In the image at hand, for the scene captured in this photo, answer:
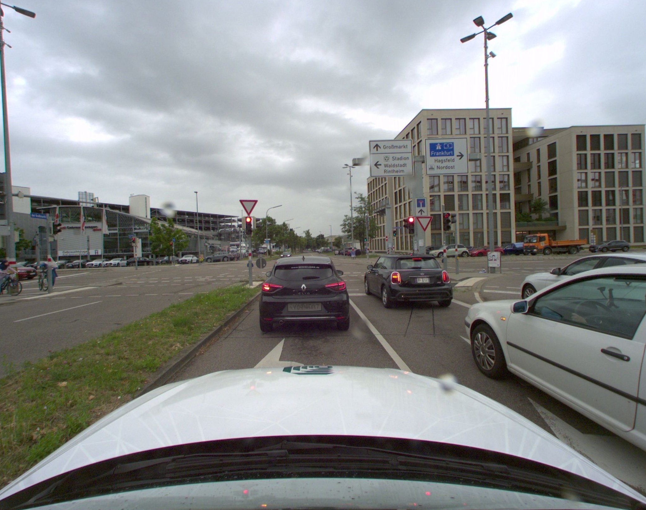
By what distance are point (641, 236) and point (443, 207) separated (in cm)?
3897

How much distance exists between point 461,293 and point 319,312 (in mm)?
6851

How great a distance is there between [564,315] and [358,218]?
5494 centimetres

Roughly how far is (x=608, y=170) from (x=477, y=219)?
26.9m

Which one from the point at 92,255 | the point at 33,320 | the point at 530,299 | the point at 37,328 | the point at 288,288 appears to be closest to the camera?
the point at 530,299

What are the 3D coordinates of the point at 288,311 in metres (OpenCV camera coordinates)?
(-0.64, 1.01, 5.41)

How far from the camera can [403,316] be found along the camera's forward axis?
23.9 ft

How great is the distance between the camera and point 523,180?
7279 centimetres

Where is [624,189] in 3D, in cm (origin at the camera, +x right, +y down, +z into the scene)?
(5702, -1225, 6175)

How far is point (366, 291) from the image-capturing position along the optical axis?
10631 millimetres

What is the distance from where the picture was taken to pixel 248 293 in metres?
9.68

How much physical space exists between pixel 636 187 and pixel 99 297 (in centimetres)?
8571

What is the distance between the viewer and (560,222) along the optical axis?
63.9 metres

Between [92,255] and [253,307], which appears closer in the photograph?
[253,307]

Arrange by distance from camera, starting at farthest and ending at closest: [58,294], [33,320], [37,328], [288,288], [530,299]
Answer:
[58,294], [33,320], [37,328], [288,288], [530,299]

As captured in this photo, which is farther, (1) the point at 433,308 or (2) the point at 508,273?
(2) the point at 508,273

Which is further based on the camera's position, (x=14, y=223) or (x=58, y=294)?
(x=14, y=223)

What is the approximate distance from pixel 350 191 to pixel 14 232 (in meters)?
38.5

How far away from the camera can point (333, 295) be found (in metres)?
5.64

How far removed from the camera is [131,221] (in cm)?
5779

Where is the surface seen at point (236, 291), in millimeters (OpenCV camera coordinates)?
(-3097, 1264, 10573)

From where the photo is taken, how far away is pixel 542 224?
62594 mm

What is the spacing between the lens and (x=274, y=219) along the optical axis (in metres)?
55.7
